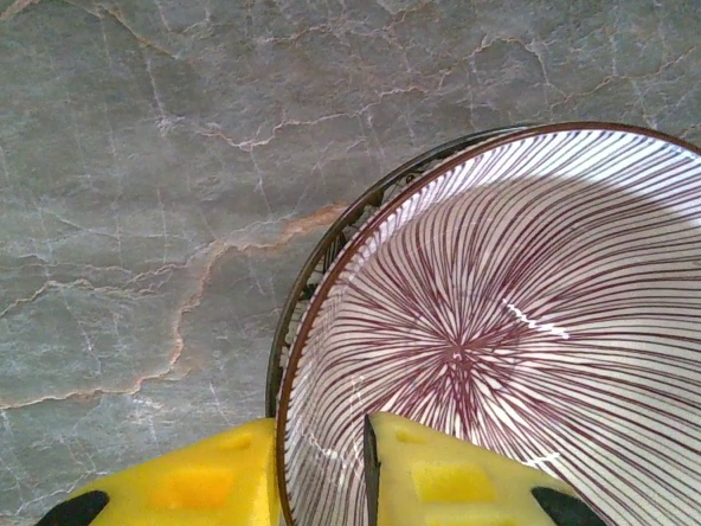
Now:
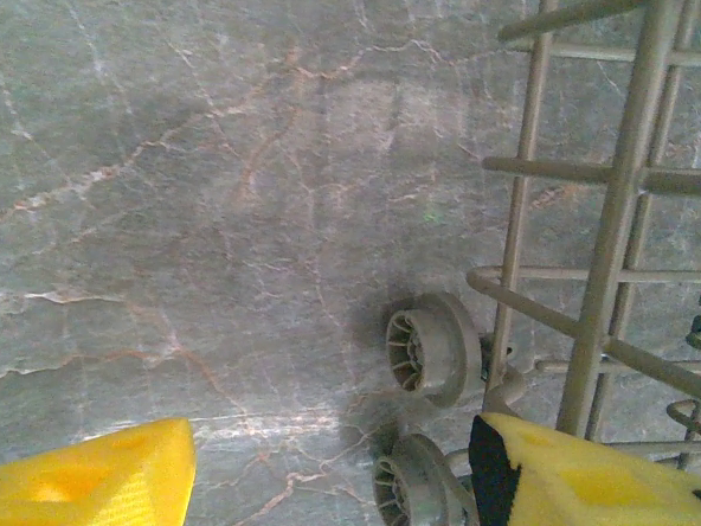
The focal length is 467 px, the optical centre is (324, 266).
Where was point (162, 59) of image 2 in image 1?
out of view
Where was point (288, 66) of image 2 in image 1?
out of view
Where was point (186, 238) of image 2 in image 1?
out of view
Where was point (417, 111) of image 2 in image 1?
out of view
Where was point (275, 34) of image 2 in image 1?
out of view
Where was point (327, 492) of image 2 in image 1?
[89, 11]
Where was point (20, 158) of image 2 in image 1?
out of view
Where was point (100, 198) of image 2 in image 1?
out of view
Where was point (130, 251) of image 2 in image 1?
out of view
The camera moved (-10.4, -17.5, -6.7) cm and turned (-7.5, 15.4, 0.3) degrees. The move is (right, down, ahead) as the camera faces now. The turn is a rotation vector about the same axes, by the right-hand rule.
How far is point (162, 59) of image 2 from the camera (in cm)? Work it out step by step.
In image 1: out of view, so can't triangulate
Depth ~ 11.8 cm
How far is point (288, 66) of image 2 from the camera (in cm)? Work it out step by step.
In image 1: out of view, so can't triangulate
Depth ~ 12.9 cm
